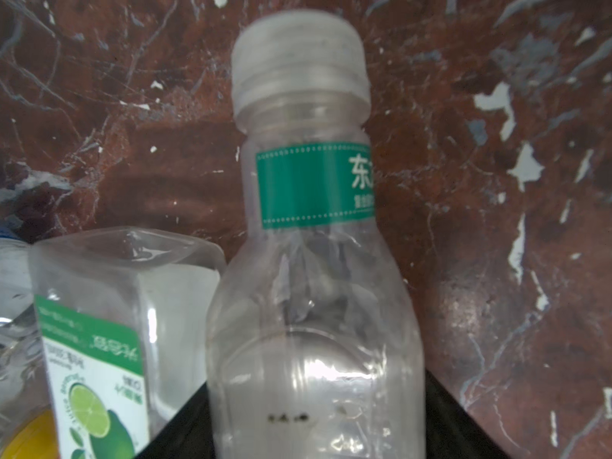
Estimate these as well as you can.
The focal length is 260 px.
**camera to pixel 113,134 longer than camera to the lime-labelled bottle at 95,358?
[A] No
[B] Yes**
B

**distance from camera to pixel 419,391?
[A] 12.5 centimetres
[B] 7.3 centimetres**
B

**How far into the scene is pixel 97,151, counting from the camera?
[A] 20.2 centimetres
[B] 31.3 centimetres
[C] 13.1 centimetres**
C

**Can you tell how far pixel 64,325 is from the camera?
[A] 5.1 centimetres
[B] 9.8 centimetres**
B

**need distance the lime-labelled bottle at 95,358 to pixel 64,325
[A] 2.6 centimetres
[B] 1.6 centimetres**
B

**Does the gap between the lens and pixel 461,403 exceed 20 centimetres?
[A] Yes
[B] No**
B

